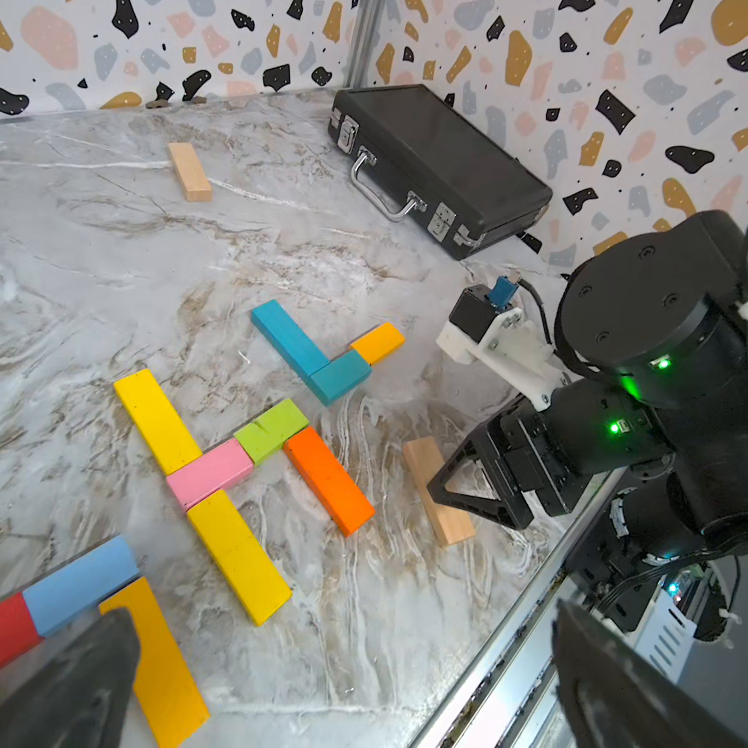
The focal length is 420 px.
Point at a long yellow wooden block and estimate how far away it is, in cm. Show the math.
Location: (157, 421)
Edges: (130, 375), (184, 465)
Apparent span = sqrt((184 - 130)^2 + (465 - 375)^2) = 105 px
Physical span: about 8.6 cm
Depth = focal length * physical span / apparent span = 420 * 8.6 / 105 = 34.4 cm
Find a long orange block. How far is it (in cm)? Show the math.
Location: (328, 480)
Edges: (295, 434), (362, 525)
Apparent span = sqrt((362 - 295)^2 + (525 - 434)^2) = 113 px
Physical span: about 8.8 cm
Depth = focal length * physical span / apparent span = 420 * 8.8 / 113 = 32.7 cm
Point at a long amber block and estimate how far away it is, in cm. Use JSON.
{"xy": [157, 660], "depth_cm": 25.4}
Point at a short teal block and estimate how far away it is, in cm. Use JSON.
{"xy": [340, 377], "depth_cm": 40.2}
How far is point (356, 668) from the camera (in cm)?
29.4
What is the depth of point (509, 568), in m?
0.364
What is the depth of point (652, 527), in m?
0.379
